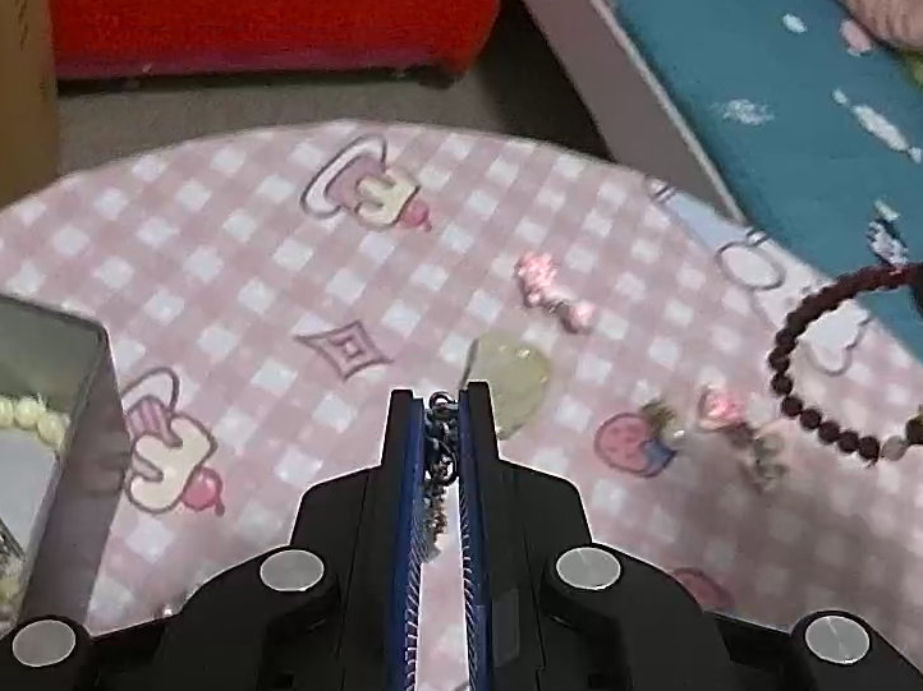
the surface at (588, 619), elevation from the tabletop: 16.8 centimeters
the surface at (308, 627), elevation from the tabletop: 15.7 centimeters
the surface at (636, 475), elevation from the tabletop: 0.0 centimeters
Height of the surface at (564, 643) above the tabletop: 16.6 centimeters
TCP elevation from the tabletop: 12.2 centimeters
